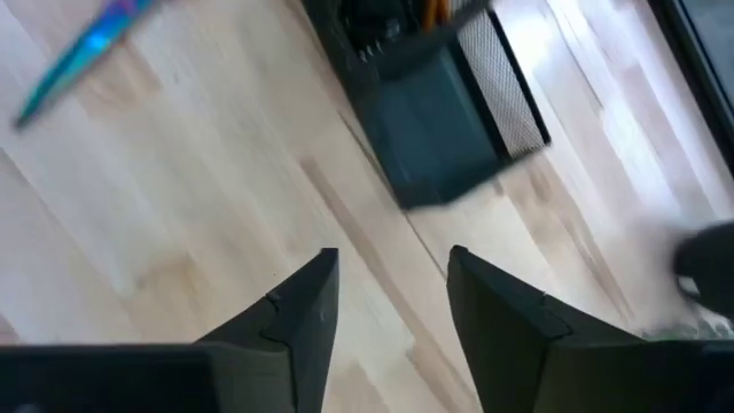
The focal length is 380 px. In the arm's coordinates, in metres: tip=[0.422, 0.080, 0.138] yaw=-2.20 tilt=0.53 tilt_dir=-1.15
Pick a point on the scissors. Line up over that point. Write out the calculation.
Scissors: at (87, 56)
Going straight down, the gripper lands at: (319, 252)
Error right in the image ≈ -0.136 m
Error up in the image ≈ 0.110 m
Image right, in the arm's axes = (cos(yaw), sin(yaw)) = (cos(-2.20), sin(-2.20)) = (-0.589, -0.808)
Image up, in the arm's axes = (-sin(yaw), cos(yaw)) = (0.808, -0.589)
Move = error right × image right + error up × image up = -0.136 × (-0.589, -0.808) + 0.110 × (0.808, -0.589) = (0.169, 0.045) m
New position = tip + move = (0.422, 0.080) + (0.169, 0.045) = (0.591, 0.125) m
Distance to move = √(0.169² + 0.045²) = 0.175 m
Lined up before the move (within 0.02 m)? 0.175 ≥ 0.02, so no
